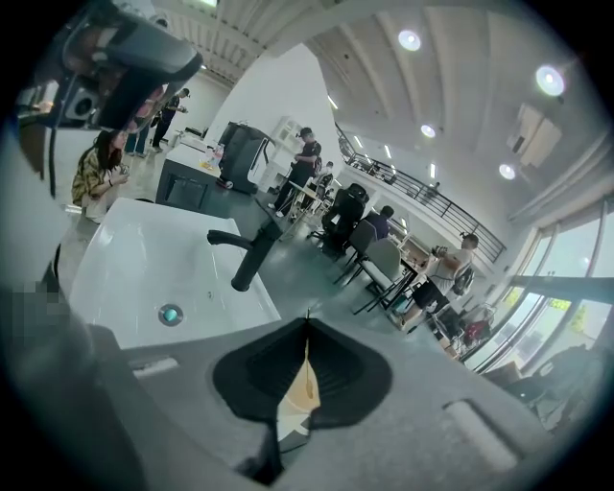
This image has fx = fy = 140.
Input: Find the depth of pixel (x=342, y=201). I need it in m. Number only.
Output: 2.1
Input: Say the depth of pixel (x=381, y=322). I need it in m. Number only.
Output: 1.6
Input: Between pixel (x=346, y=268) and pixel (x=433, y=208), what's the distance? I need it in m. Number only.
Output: 4.7
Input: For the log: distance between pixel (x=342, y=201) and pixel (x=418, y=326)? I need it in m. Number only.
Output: 2.8
